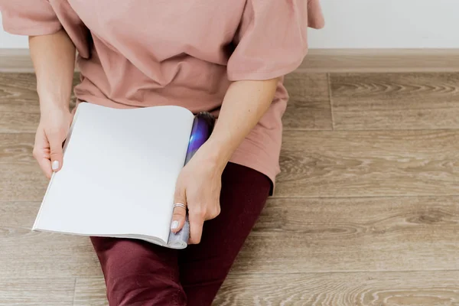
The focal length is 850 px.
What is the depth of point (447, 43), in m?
1.859
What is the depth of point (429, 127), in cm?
180.5
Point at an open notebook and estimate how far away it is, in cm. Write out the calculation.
Pixel: (122, 173)
Opposite edges: (34, 229), (208, 115)
Size in the image = √((208 - 34)² + (229 - 115)²) = 208 px
True size ≈ 33.0 cm
Depth = focal length × true size / size in the image = 850 × 33.0 / 208 = 134.9 cm
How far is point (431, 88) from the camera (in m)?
1.877
